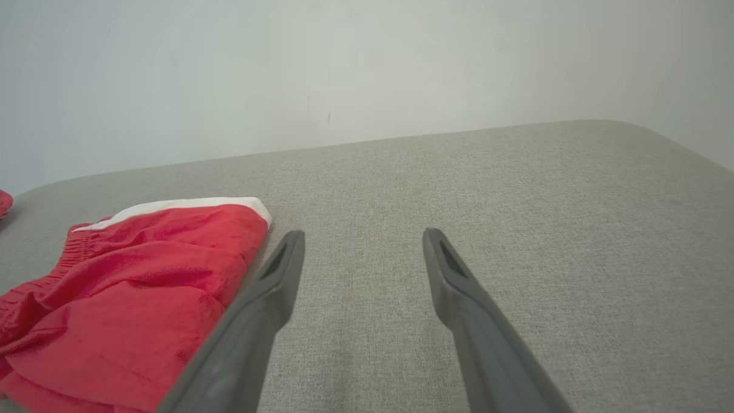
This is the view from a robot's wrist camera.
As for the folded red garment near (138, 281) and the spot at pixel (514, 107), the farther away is the spot at pixel (514, 107).
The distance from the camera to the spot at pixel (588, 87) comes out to 21 inches.
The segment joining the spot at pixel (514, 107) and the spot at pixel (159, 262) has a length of 24 inches.
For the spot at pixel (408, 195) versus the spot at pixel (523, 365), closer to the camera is the spot at pixel (523, 365).
